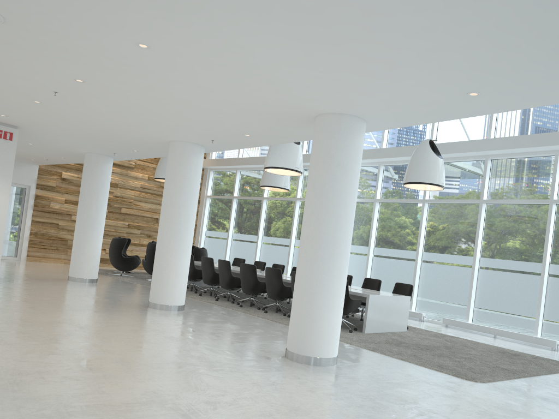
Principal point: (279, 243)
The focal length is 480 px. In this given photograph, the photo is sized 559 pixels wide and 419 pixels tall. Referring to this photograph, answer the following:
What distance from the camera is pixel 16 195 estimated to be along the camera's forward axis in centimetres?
1519

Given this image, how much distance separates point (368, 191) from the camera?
14521 millimetres

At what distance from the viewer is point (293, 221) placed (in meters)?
16.3

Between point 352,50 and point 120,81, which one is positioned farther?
point 120,81

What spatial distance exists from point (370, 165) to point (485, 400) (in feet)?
32.6

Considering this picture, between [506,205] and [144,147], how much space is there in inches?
329

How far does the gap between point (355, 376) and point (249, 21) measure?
12.8ft

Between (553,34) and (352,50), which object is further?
(352,50)

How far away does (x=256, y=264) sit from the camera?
46.6 ft

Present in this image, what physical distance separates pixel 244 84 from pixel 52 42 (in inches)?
77.0

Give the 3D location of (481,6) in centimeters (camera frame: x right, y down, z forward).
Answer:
(134, -157, 321)

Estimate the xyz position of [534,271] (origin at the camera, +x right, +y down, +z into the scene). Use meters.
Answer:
(5.70, 0.63, 10.81)

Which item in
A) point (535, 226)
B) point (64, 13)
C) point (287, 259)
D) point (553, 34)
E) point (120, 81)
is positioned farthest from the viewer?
point (287, 259)

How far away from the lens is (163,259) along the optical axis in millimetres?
8801

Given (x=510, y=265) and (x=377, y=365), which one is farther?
(x=510, y=265)

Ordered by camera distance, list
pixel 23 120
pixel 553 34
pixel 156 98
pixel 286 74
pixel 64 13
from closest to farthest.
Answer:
pixel 553 34 → pixel 64 13 → pixel 286 74 → pixel 156 98 → pixel 23 120

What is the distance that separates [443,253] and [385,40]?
9516mm

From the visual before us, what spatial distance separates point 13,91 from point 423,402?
6749mm

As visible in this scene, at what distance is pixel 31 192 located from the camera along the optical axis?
15.4m

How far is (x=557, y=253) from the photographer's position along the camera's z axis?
10498mm

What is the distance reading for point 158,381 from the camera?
4.45m

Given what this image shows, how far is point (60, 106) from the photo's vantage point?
7.37 metres

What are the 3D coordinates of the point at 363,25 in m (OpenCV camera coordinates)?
(0.63, -1.65, 3.66)
